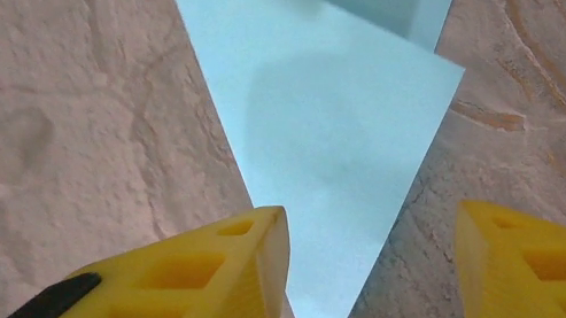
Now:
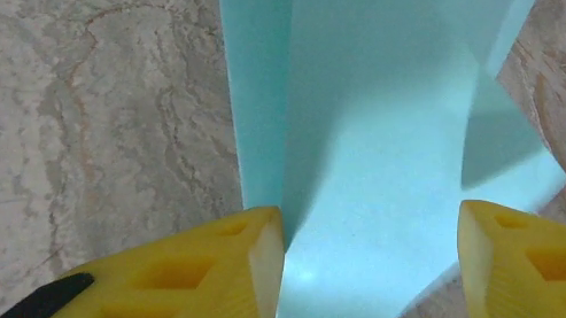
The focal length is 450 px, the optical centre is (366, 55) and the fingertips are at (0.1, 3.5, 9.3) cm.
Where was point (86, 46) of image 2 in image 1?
[147, 90]
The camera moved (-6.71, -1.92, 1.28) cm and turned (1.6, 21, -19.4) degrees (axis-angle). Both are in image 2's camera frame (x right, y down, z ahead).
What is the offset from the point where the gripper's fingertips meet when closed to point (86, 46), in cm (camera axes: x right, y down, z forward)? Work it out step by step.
Same point in image 1: (147, 90)
Lens distortion: small
With the camera's turn undone = (147, 90) rotated by (-1.6, -21, 19.4) degrees = (-114, -17)
Shift in x = -114 - 86 = -200 px
Pixels from centre = -114 - 366 = -480 px
Depth = (focal length · move right - pixels from centre · move ahead) / shift = (450 · (-6.71) - (-480) · 1.28) / (-200) = (-3019.5 - (-614.4)) / (-200) = -2405.1 / (-200) = 12.0 cm
Right of the camera = (x - centre x) · depth / focal length = (86 - 366) · 12.0 / 450 = -7.5 cm
Down from the camera = (y - centre y) · depth / focal length = (46 - 55) · 12.0 / 450 = -0.2 cm
From the fingertips = (right, down, depth) - fingertips = (-7.5, -0.2, 12.0) - (0.1, 3.5, 9.3) = (-7.6, -3.7, 2.7) cm
Would the fingertips close on that exact spot? no
